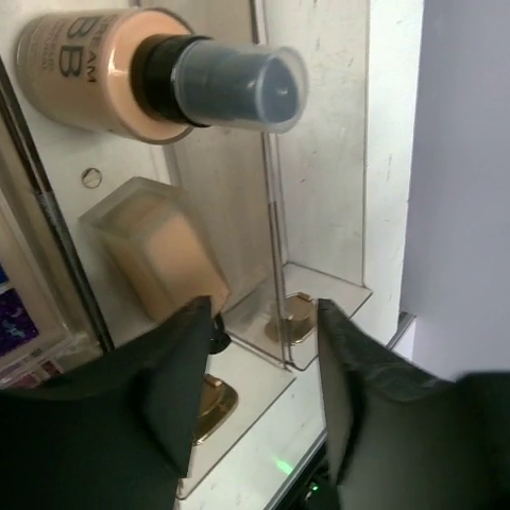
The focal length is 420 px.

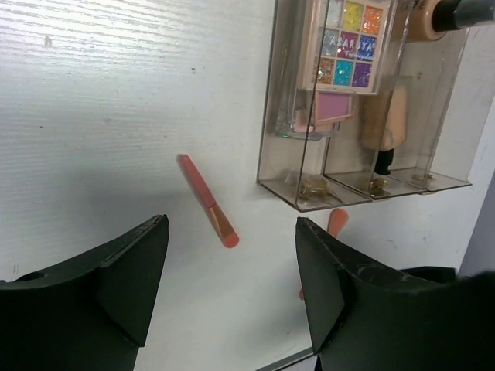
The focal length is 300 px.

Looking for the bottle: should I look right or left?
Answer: Right.
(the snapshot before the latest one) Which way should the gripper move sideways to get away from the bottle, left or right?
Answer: Right.
